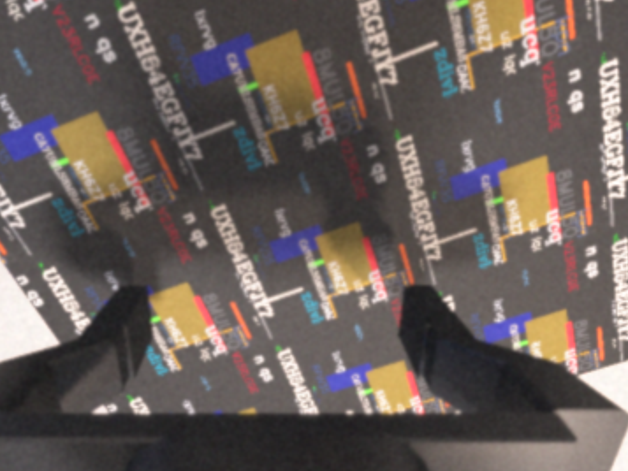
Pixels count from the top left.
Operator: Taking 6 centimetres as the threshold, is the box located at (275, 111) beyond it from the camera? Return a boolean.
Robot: True
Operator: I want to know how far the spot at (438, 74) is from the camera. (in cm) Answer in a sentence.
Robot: From the viewpoint of this photo, the spot at (438, 74) is 11.4 centimetres away.
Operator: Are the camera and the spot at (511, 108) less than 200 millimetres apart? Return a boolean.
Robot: True
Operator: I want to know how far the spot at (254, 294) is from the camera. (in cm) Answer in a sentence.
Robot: In this image, the depth of the spot at (254, 294) is roughly 13.5 centimetres.
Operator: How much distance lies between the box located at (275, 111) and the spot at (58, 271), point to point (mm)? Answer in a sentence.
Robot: Measured in 3D, the distance from the box located at (275, 111) to the spot at (58, 271) is 83 millimetres.
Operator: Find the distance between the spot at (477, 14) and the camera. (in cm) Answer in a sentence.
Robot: The spot at (477, 14) has a depth from the camera of 10.9 centimetres.
